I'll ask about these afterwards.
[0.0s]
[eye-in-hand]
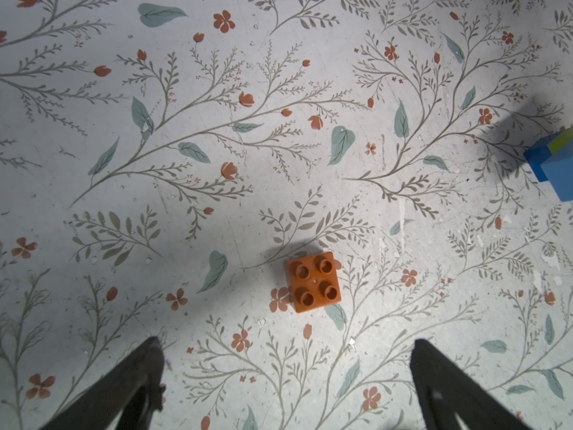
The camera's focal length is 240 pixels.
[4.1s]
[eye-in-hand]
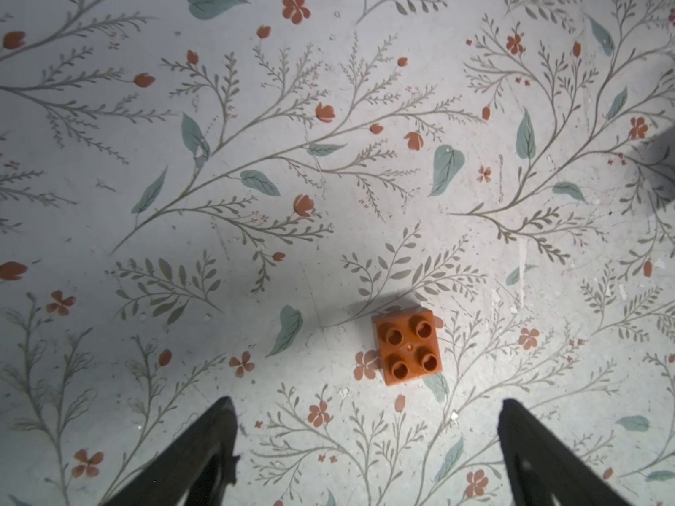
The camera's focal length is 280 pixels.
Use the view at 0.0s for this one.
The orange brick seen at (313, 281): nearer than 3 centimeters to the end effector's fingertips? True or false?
False.
